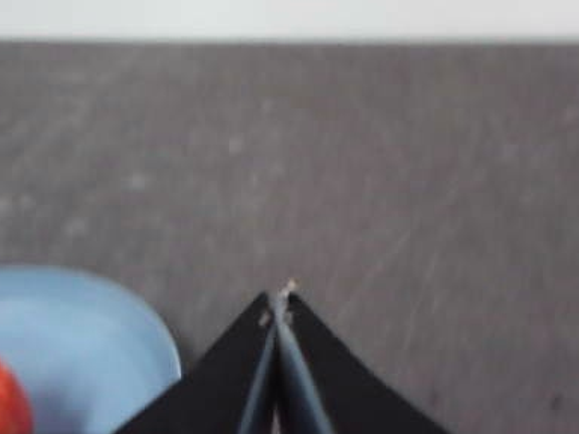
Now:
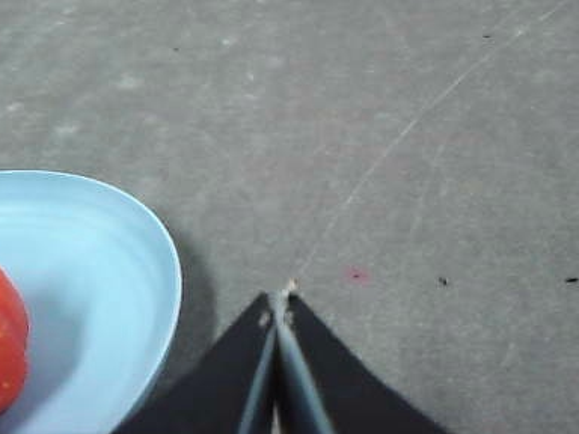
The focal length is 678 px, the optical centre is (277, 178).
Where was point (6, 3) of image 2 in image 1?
[24, 97]
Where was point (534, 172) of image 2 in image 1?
[521, 292]
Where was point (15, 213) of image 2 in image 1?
[24, 309]
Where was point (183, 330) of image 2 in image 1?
out of view
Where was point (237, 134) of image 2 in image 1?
[239, 239]
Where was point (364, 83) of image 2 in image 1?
[361, 194]
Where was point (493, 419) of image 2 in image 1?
out of view
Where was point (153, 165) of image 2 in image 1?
[157, 265]
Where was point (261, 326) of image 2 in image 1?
on the gripper
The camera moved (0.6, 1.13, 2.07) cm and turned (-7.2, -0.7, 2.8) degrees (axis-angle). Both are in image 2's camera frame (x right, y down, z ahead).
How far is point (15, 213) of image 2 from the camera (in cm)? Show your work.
In image 1: (24, 309)
Lens distortion: small
Corrected for the turn = (24, 309) rotated by (7.2, 0.7, -2.8) degrees = (42, 234)
Shift in x = 42 - 15 = 27 px
Pixels from centre = 42 - 277 = -235 px
Depth = (focal length * move right - pixels from centre * move ahead) / shift = (678 * 0.6 - (-235) * 2.07) / 27 = (406.8 - (-486.45)) / 27 = 893.25 / 27 = 33.1 cm
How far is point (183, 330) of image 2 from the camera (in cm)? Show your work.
In image 1: out of view, so can't triangulate
Depth ≈ 28.2 cm
